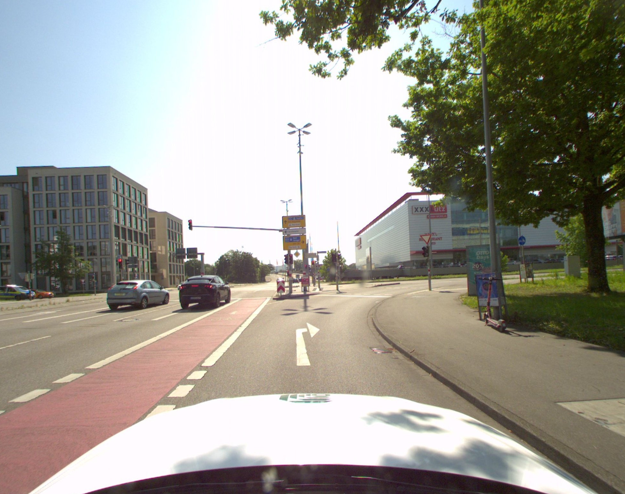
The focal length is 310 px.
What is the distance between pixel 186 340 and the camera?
744 centimetres

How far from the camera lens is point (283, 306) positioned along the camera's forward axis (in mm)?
15396

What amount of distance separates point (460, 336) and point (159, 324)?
9128mm

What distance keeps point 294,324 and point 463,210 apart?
459 inches

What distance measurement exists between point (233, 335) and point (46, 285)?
3025 inches

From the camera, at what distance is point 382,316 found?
10.3 metres

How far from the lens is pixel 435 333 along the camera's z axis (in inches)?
289

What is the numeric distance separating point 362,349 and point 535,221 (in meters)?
12.4

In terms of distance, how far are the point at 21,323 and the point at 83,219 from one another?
65936 millimetres

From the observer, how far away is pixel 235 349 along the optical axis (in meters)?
6.48

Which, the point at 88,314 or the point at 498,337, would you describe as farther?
the point at 88,314

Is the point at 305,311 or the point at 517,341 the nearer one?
the point at 517,341

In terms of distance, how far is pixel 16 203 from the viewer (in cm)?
6566

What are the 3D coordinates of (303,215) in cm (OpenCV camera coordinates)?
(-87, -269, 2783)

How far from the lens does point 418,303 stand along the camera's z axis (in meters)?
13.5

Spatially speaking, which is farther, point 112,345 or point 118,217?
point 118,217

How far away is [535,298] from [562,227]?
3.90 meters

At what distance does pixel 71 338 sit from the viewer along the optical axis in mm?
7949

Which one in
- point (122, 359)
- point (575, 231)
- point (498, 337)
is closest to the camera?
point (122, 359)

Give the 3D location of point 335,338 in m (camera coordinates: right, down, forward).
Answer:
(0.55, 2.26, 7.64)

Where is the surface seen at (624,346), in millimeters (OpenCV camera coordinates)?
(5068, 1611, 5152)

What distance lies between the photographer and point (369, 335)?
8.02m

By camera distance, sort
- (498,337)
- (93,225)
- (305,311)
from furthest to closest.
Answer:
(93,225)
(305,311)
(498,337)
